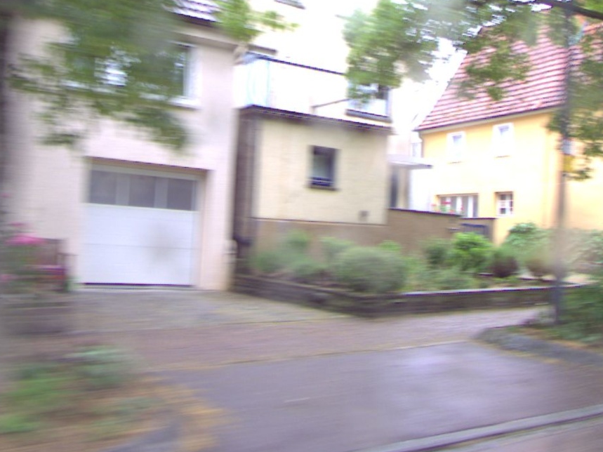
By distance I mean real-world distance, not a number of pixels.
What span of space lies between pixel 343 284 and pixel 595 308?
15.1 ft

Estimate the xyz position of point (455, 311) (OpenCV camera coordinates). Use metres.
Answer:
(2.39, 1.29, 11.20)

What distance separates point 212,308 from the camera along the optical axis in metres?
10.2

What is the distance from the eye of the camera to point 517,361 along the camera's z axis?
7651 millimetres

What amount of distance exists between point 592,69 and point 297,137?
5621 millimetres

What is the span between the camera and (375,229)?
15.9m

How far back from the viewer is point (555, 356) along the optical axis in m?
7.97

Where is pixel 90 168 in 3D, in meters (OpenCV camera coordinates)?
(-3.93, -1.02, 12.51)

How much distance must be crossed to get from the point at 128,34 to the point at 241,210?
9.27 meters

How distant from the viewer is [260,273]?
13527 mm

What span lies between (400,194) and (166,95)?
1577 centimetres

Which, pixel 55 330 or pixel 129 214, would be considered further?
pixel 129 214

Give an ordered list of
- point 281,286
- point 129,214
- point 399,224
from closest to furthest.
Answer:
point 281,286
point 129,214
point 399,224

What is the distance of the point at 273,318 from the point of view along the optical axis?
9.51 metres

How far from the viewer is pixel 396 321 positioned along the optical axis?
987cm

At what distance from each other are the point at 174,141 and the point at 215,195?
7.59 meters

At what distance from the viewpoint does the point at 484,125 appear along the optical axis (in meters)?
28.6

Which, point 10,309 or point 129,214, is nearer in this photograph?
point 10,309

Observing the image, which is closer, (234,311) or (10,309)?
(10,309)

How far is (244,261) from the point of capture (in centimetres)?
1399

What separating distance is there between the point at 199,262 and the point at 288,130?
10.7 feet

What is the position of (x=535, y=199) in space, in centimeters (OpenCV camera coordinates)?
(858, -95, 2644)

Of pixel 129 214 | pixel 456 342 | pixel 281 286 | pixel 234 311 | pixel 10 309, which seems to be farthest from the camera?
pixel 129 214
